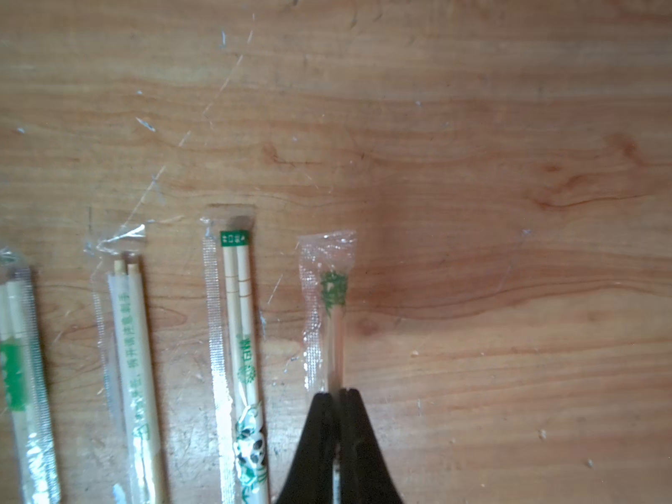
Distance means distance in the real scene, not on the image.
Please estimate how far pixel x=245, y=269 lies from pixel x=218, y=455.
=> The actual distance between pixel x=245, y=269 and pixel x=218, y=455 is close to 0.082 m.
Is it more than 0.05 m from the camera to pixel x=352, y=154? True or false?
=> True
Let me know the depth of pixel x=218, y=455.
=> Pixel x=218, y=455 has a depth from the camera of 0.132 m.
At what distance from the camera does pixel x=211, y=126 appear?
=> By my estimate, pixel x=211, y=126 is 0.120 m from the camera.
